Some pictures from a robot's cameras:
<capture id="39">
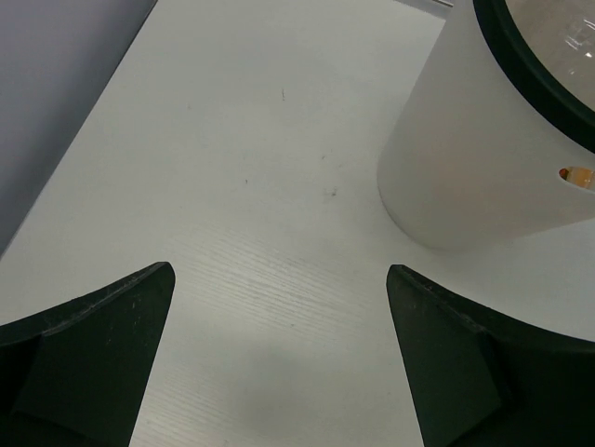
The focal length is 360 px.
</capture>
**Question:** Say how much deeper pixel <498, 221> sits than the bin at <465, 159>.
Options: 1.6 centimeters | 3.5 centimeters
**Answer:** 3.5 centimeters

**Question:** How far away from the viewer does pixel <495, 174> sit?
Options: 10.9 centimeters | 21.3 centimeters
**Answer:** 21.3 centimeters

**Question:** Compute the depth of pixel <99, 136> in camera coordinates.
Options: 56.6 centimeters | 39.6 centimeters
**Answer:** 39.6 centimeters

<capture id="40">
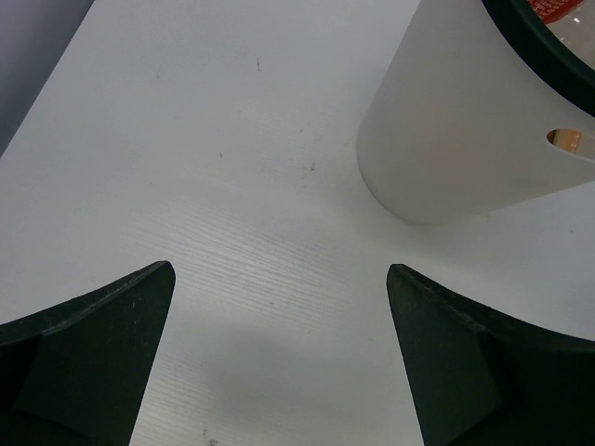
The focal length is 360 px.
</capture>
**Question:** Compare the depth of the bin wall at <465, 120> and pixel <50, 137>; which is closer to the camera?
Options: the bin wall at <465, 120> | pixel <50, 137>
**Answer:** the bin wall at <465, 120>

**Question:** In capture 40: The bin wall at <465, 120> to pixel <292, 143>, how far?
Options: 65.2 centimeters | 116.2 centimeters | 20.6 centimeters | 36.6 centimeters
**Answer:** 20.6 centimeters

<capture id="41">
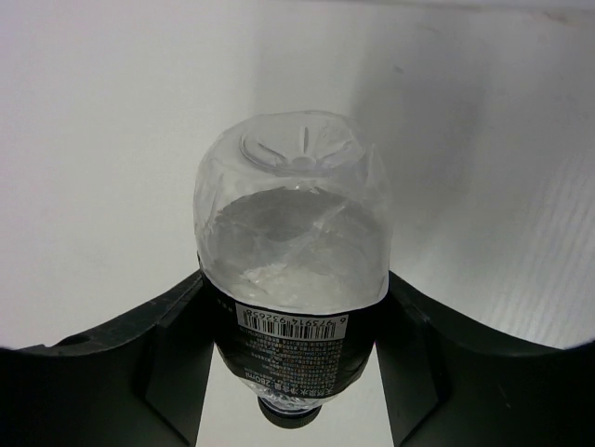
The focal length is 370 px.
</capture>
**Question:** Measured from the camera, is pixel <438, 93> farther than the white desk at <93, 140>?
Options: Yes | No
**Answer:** No

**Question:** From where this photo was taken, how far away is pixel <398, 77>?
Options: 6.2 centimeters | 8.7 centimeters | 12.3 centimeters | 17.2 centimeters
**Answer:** 17.2 centimeters

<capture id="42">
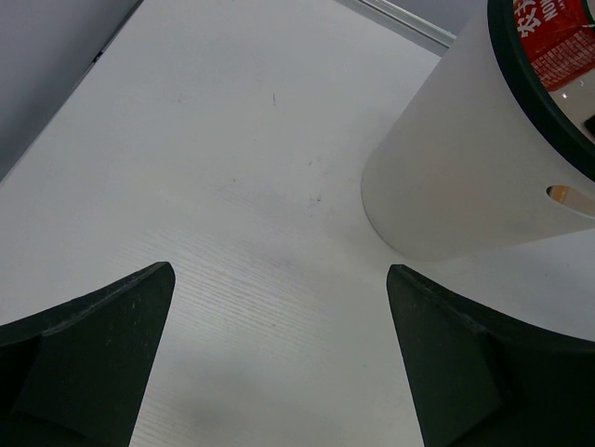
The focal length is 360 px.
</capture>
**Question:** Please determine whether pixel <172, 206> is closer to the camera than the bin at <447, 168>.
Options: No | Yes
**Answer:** No

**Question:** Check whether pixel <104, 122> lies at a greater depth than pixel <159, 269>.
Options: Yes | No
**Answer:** Yes

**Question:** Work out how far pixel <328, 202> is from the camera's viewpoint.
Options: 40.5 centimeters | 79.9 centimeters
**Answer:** 40.5 centimeters

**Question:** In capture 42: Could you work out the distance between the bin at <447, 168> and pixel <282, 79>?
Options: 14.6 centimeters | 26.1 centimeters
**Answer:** 26.1 centimeters

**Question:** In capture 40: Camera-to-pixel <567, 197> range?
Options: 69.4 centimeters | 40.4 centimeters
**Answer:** 40.4 centimeters

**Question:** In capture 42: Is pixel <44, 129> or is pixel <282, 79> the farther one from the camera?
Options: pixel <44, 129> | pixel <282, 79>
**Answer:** pixel <282, 79>

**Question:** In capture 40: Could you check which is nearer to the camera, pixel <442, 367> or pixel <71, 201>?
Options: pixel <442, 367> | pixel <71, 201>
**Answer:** pixel <442, 367>

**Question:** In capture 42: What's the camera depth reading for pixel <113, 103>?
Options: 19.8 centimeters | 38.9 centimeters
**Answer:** 38.9 centimeters

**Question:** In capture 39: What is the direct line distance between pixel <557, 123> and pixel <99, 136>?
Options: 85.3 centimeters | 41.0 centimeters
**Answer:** 41.0 centimeters

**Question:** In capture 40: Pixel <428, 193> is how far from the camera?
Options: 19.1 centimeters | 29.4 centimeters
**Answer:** 29.4 centimeters

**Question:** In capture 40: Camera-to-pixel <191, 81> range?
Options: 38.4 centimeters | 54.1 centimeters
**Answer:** 38.4 centimeters

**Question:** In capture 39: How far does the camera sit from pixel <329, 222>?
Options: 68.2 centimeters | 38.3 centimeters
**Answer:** 38.3 centimeters

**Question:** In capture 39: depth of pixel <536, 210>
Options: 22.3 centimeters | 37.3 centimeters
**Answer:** 22.3 centimeters

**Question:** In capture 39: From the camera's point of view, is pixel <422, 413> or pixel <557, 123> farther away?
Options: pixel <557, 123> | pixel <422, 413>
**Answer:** pixel <557, 123>

